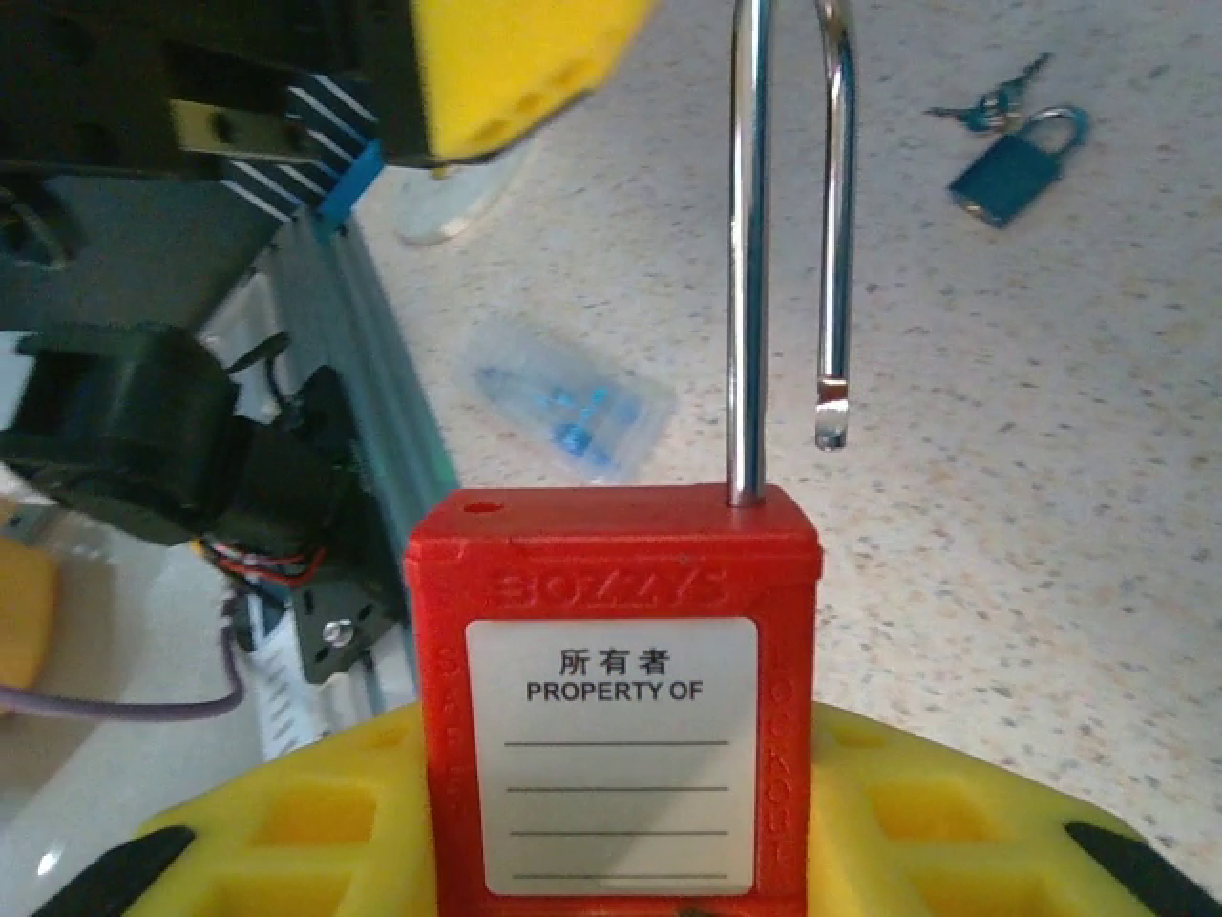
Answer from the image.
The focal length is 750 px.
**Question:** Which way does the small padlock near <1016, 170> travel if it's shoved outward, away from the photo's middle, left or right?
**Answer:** Right.

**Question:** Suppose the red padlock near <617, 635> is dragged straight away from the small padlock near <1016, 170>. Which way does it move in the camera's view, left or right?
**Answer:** Left.

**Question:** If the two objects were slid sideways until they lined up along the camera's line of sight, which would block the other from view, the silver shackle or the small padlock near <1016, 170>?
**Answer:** The silver shackle.

